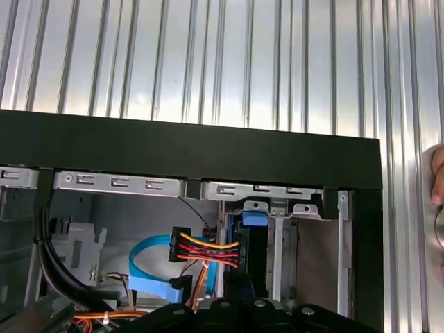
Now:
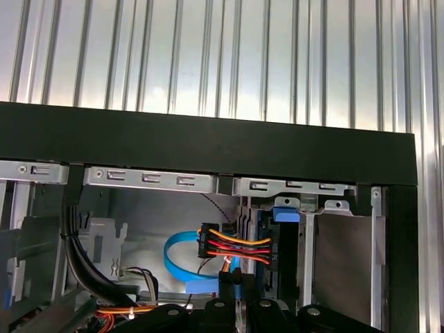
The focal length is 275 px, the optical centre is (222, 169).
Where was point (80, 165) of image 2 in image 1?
[50, 169]
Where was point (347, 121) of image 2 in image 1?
[329, 127]
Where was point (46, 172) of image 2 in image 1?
[16, 176]
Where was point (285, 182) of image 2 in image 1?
[252, 186]
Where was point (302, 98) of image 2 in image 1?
[284, 104]
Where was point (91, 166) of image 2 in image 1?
[61, 170]
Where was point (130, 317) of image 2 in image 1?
[104, 322]
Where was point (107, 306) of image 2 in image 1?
[82, 312]
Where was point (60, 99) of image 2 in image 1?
[44, 105]
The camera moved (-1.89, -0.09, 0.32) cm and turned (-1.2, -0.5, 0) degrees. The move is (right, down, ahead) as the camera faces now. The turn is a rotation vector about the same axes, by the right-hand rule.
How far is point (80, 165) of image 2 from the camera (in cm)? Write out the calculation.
Match in image 1: (50, 169)
Lens distortion: small
Corrected for the turn = (50, 169) rotated by (1.2, 0.5, 0) degrees = (53, 163)
Shift in x = 53 - 80 = -27 px
Pixels from centre = 53 - 222 = -169 px
Depth = (focal length × move right - pixels from centre × move ahead) / shift = (275 × (-1.89) - (-169) × 0.32) / (-27) = (-519.75 - (-54.08)) / (-27) = -465.67 / (-27) = 17.2 cm
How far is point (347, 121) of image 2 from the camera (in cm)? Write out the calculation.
Match in image 1: (329, 127)
Lens distortion: small
Corrected for the turn = (329, 127) rotated by (1.2, 0.5, 0) degrees = (332, 121)
Shift in x = 332 - 347 = -15 px
Pixels from centre = 332 - 222 = 110 px
Depth = (focal length × move right - pixels from centre × move ahead) / shift = (275 × (-1.89) - 110 × 0.32) / (-15) = (-519.75 - 35.2) / (-15) = -554.95 / (-15) = 37.0 cm
